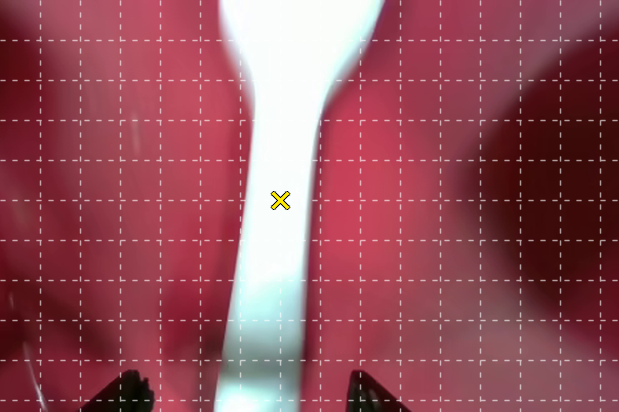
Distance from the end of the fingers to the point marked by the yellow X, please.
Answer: It's 4.3 cm.
